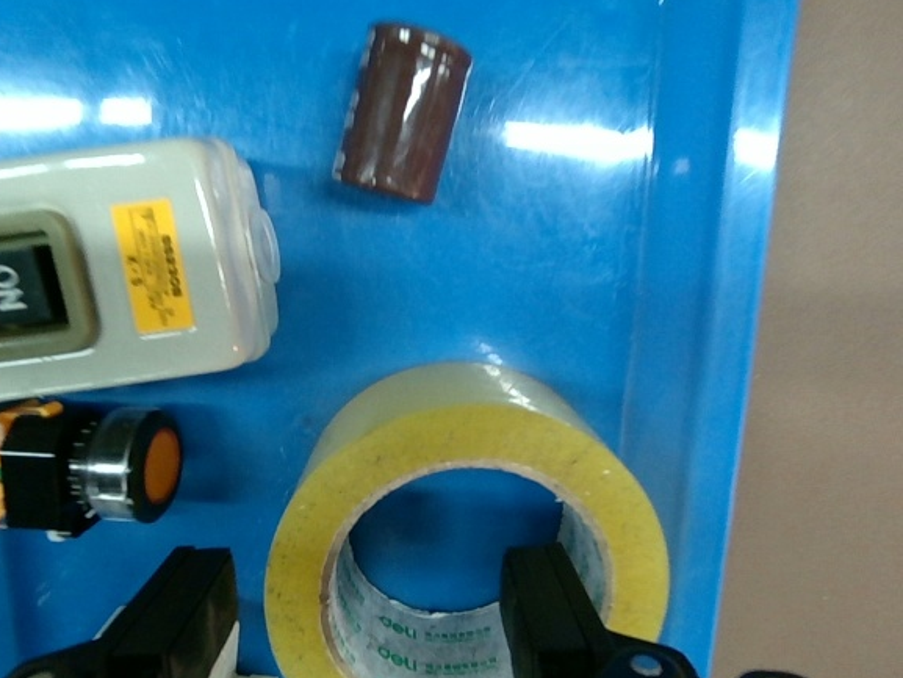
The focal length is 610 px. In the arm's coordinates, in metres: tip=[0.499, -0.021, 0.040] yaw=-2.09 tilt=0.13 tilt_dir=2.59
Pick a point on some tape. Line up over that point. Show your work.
Tape: pixel (362, 655)
Spot straight below the gripper: (377, 501)
Gap right in the image ≈ -0.004 m
Gap up in the image ≈ -0.032 m
Image right, in the arm's axes = (cos(yaw), sin(yaw)) = (cos(-2.09), sin(-2.09)) = (-0.496, -0.868)
Image up, in the arm's axes = (-sin(yaw), cos(yaw)) = (0.868, -0.496)
Move = gap right × image right + gap up × image up = -0.004 × (-0.496, -0.868) + (-0.032) × (0.868, -0.496) = (-0.026, 0.019) m
Target = tip + move = (0.499, -0.021) + (-0.026, 0.019) = (0.473, -0.002) m
Length of the move = √((-0.026)² + 0.019²) = 0.032 m
Already lined up (within 0.02 m)? 0.032 ≥ 0.02, so no
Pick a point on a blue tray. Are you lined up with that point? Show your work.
Blue tray: pixel (584, 252)
Spot straight below the gripper: (377, 501)
Gap right in the image ≈ 0.067 m
Gap up in the image ≈ 0.083 m
Image right, in the arm's axes = (cos(yaw), sin(yaw)) = (cos(-2.09), sin(-2.09)) = (-0.496, -0.868)
Image up, in the arm's axes = (-sin(yaw), cos(yaw)) = (0.868, -0.496)
Move = gap right × image right + gap up × image up = 0.067 × (-0.496, -0.868) + 0.083 × (0.868, -0.496) = (0.039, -0.099) m
Target = tip + move = (0.499, -0.021) + (0.039, -0.099) = (0.538, -0.120) m
Length of the move = √(0.039² + (-0.099)²) = 0.106 m
Lined up (within 0.02 m)? 0.106 ≥ 0.02, so no
